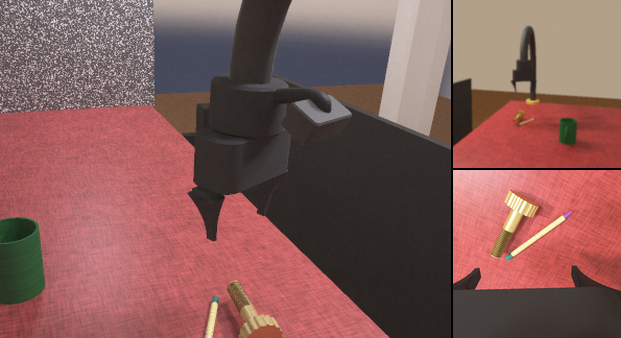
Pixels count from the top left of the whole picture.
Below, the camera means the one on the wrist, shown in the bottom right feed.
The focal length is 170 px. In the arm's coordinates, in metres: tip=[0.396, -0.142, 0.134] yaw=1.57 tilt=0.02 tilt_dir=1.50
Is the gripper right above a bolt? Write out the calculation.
Bolt: at (512, 219)
Going straight down, the gripper lands at: (528, 224)
Gap right in the picture ≈ -0.022 m
Gap up in the picture ≈ 0.016 m
Picture right, in the arm's axes = (cos(yaw), sin(yaw)) = (cos(1.57), sin(1.57)) = (0.001, 1.000)
Picture up, in the arm's axes = (-sin(yaw), cos(yaw)) = (-1.000, 0.001)
Move = gap right · picture right + gap up · picture up = -0.022 · (0.001, 1.000) + 0.016 · (-1.000, 0.001) = (-0.016, -0.022) m
New position = tip + move = (0.396, -0.142) + (-0.016, -0.022) = (0.380, -0.164) m
Length of the move = √((-0.016)² + (-0.022)²) = 0.027 m
Lined up (within 0.02 m)? 0.027 ≥ 0.02, so no
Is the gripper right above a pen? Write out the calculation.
Pen: at (538, 235)
Going straight down, the gripper lands at: (528, 224)
Gap right in the picture ≈ 0.016 m
Gap up in the picture ≈ -0.018 m
Picture right, in the arm's axes = (cos(yaw), sin(yaw)) = (cos(1.57), sin(1.57)) = (0.001, 1.000)
Picture up, in the arm's axes = (-sin(yaw), cos(yaw)) = (-1.000, 0.001)
Move = gap right · picture right + gap up · picture up = 0.016 · (0.001, 1.000) + (-0.018) · (-1.000, 0.001) = (0.018, 0.016) m
New position = tip + move = (0.396, -0.142) + (0.018, 0.016) = (0.414, -0.126) m
Length of the move = √(0.018² + 0.016²) = 0.024 m
Lined up (within 0.02 m)? 0.024 ≥ 0.02, so no
